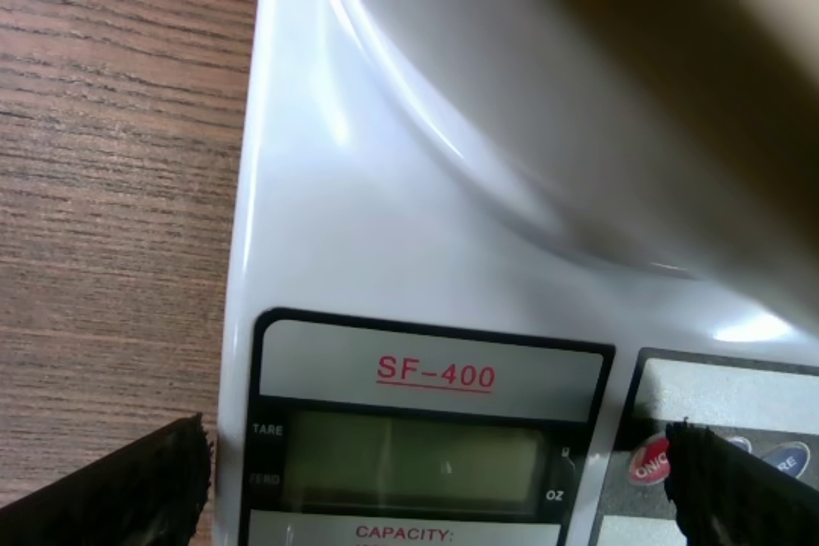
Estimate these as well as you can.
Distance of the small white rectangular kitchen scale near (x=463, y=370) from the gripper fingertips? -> 1.6 centimeters
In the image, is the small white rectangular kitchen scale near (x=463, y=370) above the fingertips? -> yes
